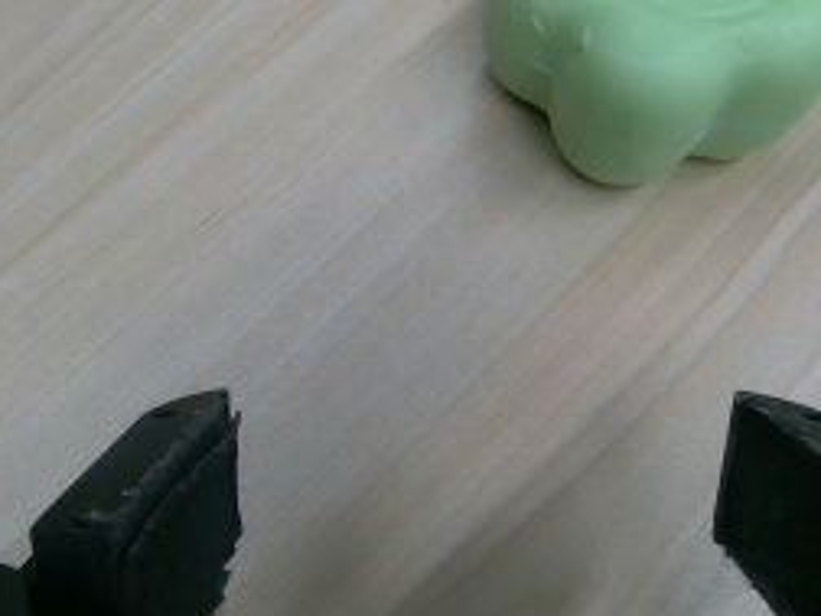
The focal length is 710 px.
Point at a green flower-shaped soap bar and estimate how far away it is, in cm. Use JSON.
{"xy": [662, 79], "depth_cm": 11.6}
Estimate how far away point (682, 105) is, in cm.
11.9
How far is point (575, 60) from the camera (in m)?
0.12
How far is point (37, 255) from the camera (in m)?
0.14
